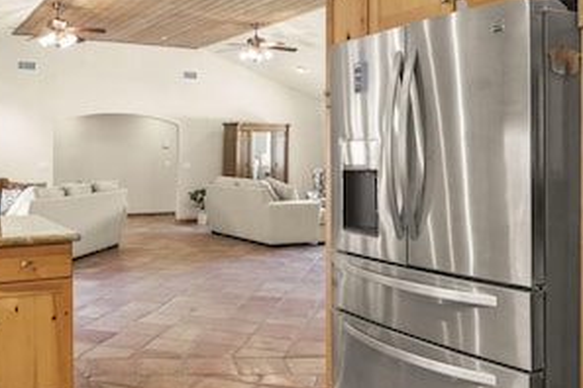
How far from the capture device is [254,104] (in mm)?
12925

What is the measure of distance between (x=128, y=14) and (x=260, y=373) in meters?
5.73

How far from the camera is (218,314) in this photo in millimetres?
5181

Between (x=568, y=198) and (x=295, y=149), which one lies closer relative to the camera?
(x=568, y=198)

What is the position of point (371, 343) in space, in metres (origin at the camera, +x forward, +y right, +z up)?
(2.71, 0.29, -0.58)

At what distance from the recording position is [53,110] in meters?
10.4

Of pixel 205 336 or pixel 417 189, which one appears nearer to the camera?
pixel 417 189

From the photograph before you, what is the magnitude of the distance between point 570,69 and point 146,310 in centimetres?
378

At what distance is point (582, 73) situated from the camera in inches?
89.5

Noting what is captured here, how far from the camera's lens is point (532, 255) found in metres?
2.22

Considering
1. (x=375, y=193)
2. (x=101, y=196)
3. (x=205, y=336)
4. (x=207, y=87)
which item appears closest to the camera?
(x=375, y=193)

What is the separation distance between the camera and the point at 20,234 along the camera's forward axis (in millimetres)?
2795

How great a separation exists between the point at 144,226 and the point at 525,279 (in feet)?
30.7

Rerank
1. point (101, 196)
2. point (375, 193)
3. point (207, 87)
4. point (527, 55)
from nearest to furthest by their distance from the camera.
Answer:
point (527, 55) → point (375, 193) → point (101, 196) → point (207, 87)

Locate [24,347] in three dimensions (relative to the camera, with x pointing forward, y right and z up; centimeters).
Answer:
(282, -120, -70)

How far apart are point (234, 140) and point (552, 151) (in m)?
9.82

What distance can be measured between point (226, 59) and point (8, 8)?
558cm

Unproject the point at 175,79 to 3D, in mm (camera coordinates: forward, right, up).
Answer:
(11823, -2141, 2114)

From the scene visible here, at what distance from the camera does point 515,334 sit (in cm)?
225

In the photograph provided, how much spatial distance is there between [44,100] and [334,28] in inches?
331

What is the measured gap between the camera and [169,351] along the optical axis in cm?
419

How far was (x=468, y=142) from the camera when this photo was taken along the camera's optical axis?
236 cm

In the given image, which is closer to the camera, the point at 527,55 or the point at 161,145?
the point at 527,55
